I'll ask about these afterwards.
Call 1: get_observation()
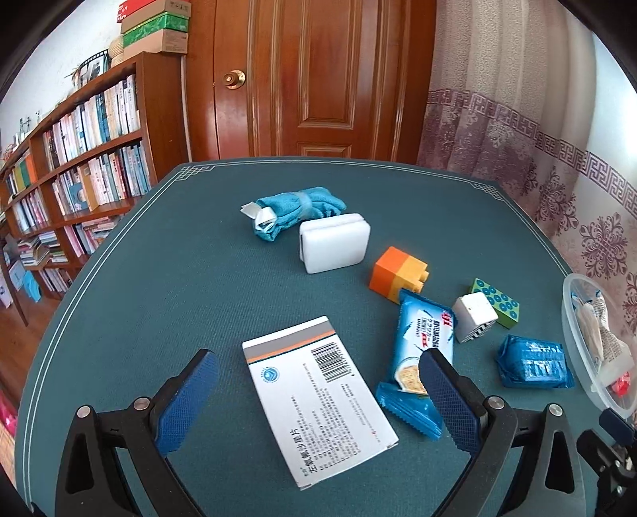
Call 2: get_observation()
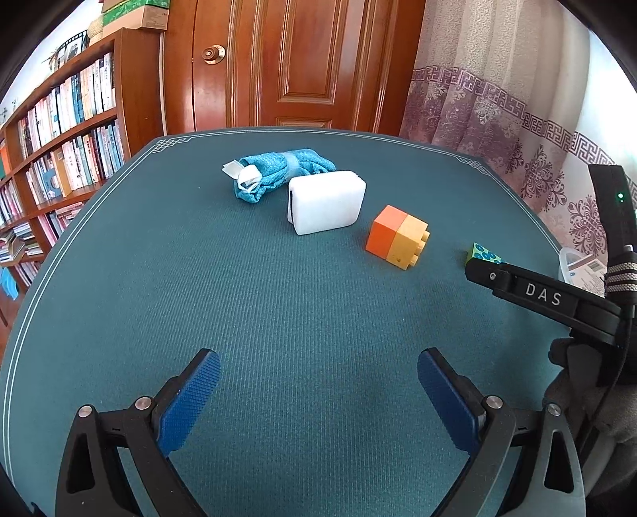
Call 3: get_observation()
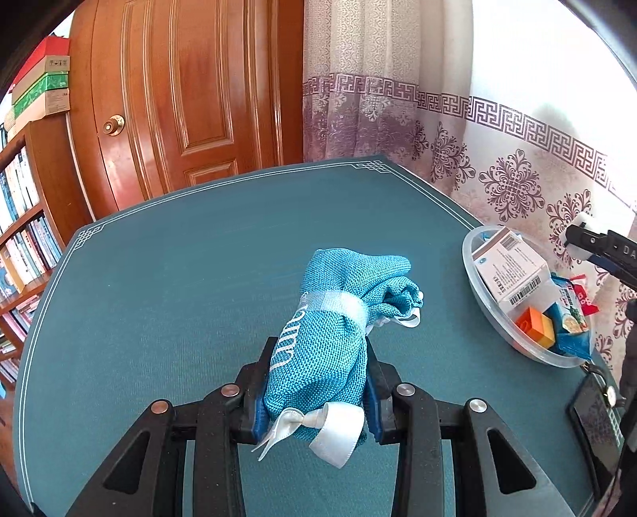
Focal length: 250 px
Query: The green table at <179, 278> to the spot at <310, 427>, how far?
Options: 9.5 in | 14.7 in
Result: 9.5 in
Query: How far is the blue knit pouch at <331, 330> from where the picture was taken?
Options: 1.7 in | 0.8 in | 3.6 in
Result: 3.6 in
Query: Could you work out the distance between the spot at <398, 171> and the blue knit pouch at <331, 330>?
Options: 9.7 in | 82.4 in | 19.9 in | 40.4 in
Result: 19.9 in
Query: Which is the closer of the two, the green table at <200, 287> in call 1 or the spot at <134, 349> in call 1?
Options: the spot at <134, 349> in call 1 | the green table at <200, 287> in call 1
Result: the spot at <134, 349> in call 1
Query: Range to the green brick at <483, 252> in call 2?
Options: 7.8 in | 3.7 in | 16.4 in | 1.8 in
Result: 7.8 in
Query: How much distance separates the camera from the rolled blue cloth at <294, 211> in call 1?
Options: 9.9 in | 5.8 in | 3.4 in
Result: 9.9 in
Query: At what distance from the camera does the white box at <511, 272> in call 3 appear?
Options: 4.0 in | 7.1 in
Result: 7.1 in
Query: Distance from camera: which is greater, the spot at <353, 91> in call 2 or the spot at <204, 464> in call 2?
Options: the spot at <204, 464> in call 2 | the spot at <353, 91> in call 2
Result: the spot at <353, 91> in call 2
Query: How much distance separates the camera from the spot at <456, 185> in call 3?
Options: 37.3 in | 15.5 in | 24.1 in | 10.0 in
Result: 15.5 in
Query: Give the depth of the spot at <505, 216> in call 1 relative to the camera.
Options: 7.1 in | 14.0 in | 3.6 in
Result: 14.0 in
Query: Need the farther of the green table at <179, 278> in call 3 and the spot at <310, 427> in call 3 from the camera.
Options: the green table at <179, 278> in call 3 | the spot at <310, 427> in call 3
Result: the green table at <179, 278> in call 3
